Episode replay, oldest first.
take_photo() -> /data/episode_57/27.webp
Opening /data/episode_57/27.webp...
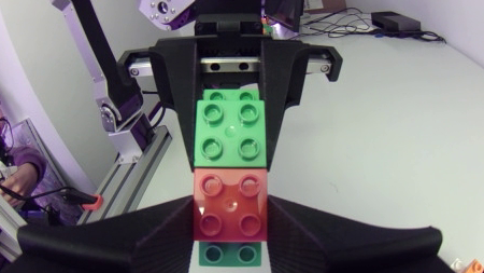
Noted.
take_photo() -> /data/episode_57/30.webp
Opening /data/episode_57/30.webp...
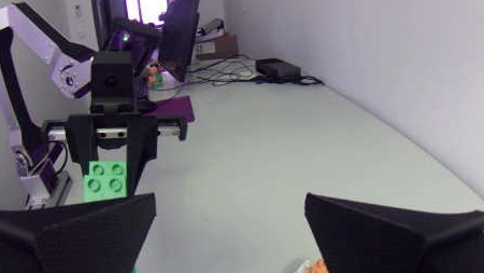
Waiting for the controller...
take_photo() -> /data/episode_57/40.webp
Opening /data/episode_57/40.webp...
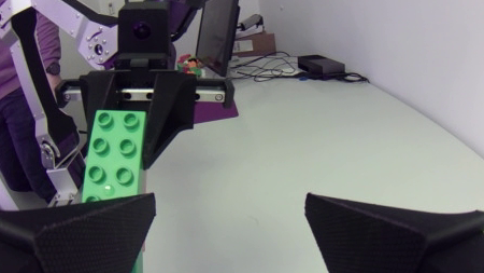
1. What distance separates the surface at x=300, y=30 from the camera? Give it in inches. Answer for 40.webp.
58.2
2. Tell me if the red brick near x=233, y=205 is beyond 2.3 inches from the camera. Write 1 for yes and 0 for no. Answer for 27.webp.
1
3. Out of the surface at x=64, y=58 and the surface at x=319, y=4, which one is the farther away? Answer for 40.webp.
surface at x=64, y=58
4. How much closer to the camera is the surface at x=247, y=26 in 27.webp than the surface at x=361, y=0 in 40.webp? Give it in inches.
23.1
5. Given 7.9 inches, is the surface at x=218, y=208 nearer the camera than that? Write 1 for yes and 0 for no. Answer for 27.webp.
1
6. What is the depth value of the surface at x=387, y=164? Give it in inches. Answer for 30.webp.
19.0
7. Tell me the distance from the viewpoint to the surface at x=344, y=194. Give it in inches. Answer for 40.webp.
14.8
